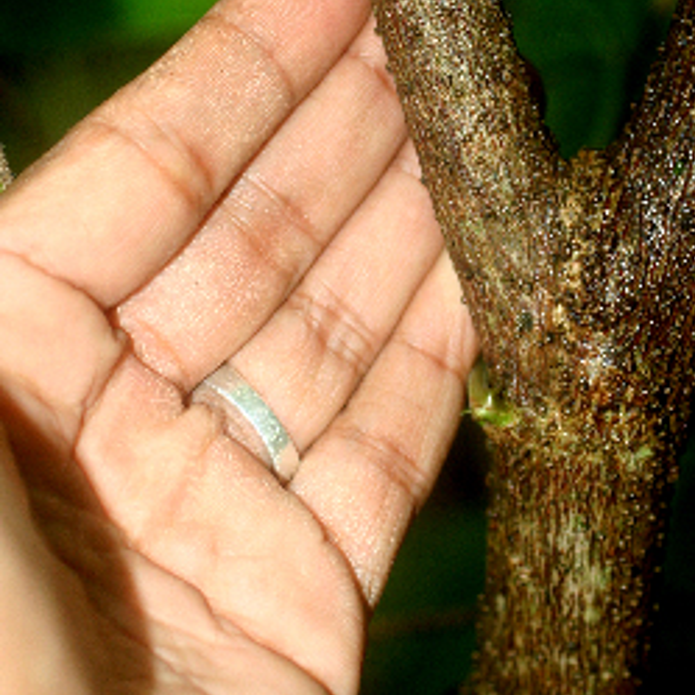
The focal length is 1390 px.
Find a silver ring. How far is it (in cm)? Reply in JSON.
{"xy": [249, 420], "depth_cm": 21.6}
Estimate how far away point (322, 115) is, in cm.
22.3
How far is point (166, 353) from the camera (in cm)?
21.1
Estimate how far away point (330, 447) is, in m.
0.218
